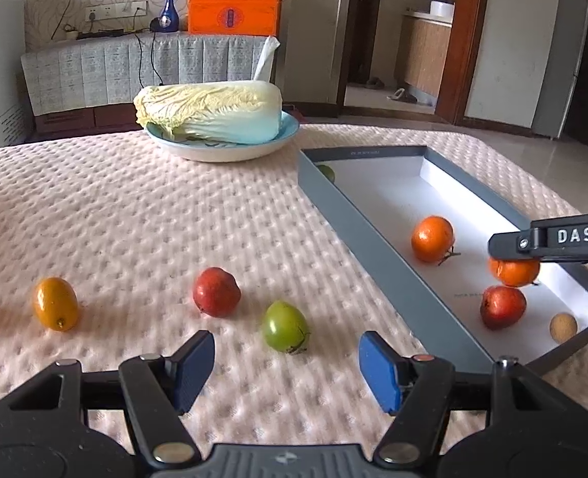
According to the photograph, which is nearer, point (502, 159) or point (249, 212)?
point (249, 212)

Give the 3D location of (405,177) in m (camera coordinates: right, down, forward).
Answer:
(0.138, -0.077, 0.460)

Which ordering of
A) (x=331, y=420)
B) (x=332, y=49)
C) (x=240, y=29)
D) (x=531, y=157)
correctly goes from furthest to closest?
(x=531, y=157) > (x=332, y=49) > (x=240, y=29) > (x=331, y=420)

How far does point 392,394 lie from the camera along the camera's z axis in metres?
0.102

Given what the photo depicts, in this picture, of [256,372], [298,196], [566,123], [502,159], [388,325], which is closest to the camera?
[256,372]

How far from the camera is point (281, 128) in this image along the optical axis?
1.661 ft

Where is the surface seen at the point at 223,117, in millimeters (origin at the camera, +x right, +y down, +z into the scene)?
(-86, -151, 453)

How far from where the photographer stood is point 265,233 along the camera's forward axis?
33.8 centimetres

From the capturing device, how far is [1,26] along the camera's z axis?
46.15 inches

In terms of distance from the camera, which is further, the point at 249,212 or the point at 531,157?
the point at 531,157

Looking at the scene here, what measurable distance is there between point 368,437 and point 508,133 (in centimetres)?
328.4

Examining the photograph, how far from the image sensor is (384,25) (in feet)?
10.367

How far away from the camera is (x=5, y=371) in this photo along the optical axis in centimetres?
18.2

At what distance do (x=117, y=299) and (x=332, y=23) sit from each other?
2.180 metres

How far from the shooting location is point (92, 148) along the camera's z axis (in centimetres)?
46.8

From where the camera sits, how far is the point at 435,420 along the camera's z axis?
68 mm

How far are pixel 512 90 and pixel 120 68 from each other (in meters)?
2.744

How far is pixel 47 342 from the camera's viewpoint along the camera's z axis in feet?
0.684

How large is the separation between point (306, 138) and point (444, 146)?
24.8cm

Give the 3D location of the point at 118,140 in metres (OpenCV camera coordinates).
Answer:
(-0.248, -0.142, 0.492)

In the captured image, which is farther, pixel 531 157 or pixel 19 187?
pixel 531 157

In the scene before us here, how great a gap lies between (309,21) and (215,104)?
1.842 meters

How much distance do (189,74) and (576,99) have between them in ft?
12.294
